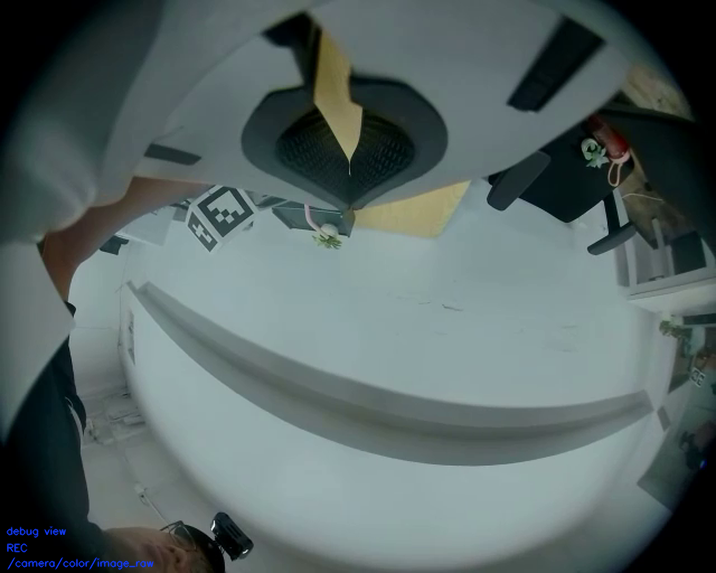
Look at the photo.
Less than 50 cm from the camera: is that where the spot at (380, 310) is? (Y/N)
N
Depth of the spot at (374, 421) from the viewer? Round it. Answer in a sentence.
From the lens, the spot at (374, 421) is about 56 cm away.
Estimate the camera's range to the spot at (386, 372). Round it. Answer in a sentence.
The camera is separated from the spot at (386, 372) by 58 cm.
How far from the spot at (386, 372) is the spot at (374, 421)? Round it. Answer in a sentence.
The direct distance between the spot at (374, 421) and the spot at (386, 372) works out to 22 cm.
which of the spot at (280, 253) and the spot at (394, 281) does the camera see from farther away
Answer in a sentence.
Out of the spot at (280, 253) and the spot at (394, 281), the one further from the camera is the spot at (280, 253).
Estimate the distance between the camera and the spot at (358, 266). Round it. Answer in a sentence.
The camera sees the spot at (358, 266) at a depth of 66 cm.
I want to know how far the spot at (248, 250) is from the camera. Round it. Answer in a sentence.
In camera coordinates, the spot at (248, 250) has a depth of 80 cm.
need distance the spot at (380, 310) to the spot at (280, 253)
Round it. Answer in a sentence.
Going straight from the spot at (380, 310) to the spot at (280, 253) covers 53 cm.
